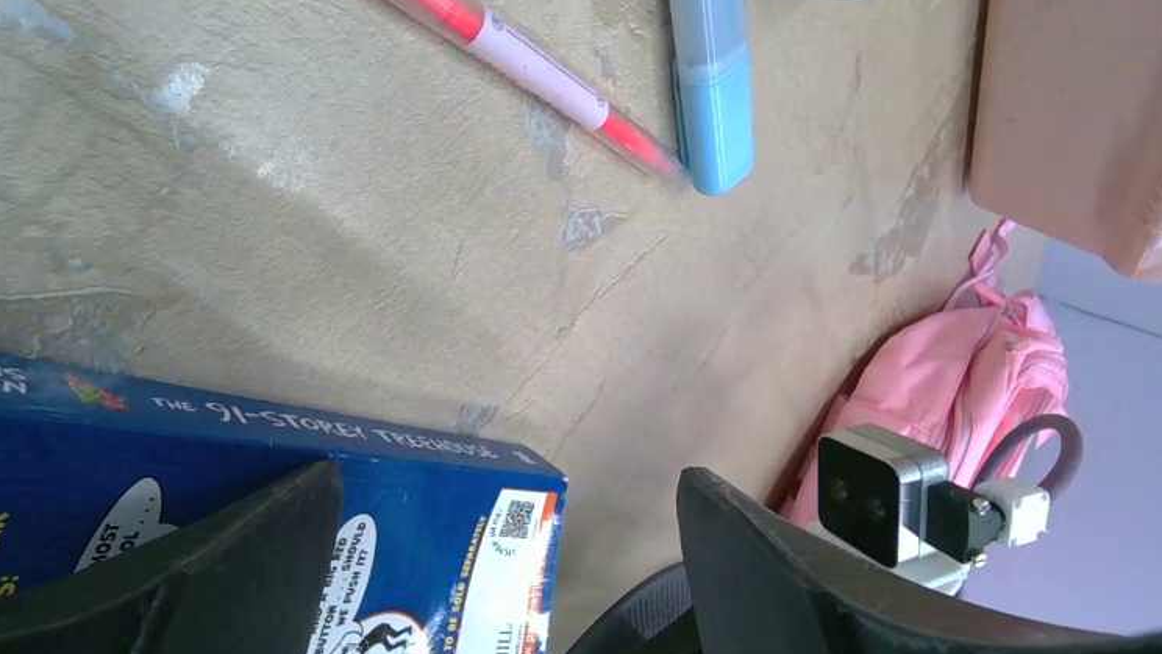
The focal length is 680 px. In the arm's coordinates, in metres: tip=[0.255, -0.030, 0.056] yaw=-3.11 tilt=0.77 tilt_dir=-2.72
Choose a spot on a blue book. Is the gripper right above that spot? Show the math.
Blue book: pixel (46, 462)
Going straight down, the gripper lands at: (382, 377)
Gap right in the picture ≈ -0.074 m
Gap up in the picture ≈ 0.028 m, after correcting for the viewing angle (in raw pixels, the point is below the landing spot)
Picture right, in the arm's axes = (cos(yaw), sin(yaw)) = (cos(-3.11), sin(-3.11)) = (-1.000, -0.032)
Picture up, in the arm's axes = (-sin(yaw), cos(yaw)) = (0.032, -1.000)
Move = gap right * picture right + gap up * picture up = -0.074 * (-1.000, -0.032) + 0.028 * (0.032, -1.000) = (0.075, -0.026) m
Goal = tip + move = (0.255, -0.030) + (0.075, -0.026) = (0.330, -0.056) m
Length of the move = sqrt(0.075^2 + (-0.026)^2) = 0.079 m
Lined up (within 0.02 m)? 0.079 >= 0.02, so no
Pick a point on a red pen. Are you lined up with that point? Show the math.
Red pen: pixel (556, 89)
Going straight down, the gripper lands at: (382, 377)
Gap right in the picture ≈ 0.050 m
Gap up in the picture ≈ 0.068 m
Picture right, in the arm's axes = (cos(yaw), sin(yaw)) = (cos(-3.11), sin(-3.11)) = (-1.000, -0.032)
Picture up, in the arm's axes = (-sin(yaw), cos(yaw)) = (0.032, -1.000)
Move = gap right * picture right + gap up * picture up = 0.050 * (-1.000, -0.032) + 0.068 * (0.032, -1.000) = (-0.048, -0.070) m
Goal = tip + move = (0.255, -0.030) + (-0.048, -0.070) = (0.207, -0.100) m
Length of the move = sqrt((-0.048)^2 + (-0.070)^2) = 0.085 m
Lined up (within 0.02 m)? 0.085 >= 0.02, so no
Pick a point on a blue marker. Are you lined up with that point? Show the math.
Blue marker: pixel (722, 69)
Going straight down, the gripper lands at: (382, 377)
Gap right in the picture ≈ 0.108 m
Gap up in the picture ≈ 0.069 m
Picture right, in the arm's axes = (cos(yaw), sin(yaw)) = (cos(-3.11), sin(-3.11)) = (-1.000, -0.032)
Picture up, in the arm's axes = (-sin(yaw), cos(yaw)) = (0.032, -1.000)
Move = gap right * picture right + gap up * picture up = 0.108 * (-1.000, -0.032) + 0.069 * (0.032, -1.000) = (-0.106, -0.072) m
Goal = tip + move = (0.255, -0.030) + (-0.106, -0.072) = (0.149, -0.102) m
Length of the move = sqrt((-0.106)^2 + (-0.072)^2) = 0.128 m
Lined up (within 0.02 m)? 0.128 >= 0.02, so no
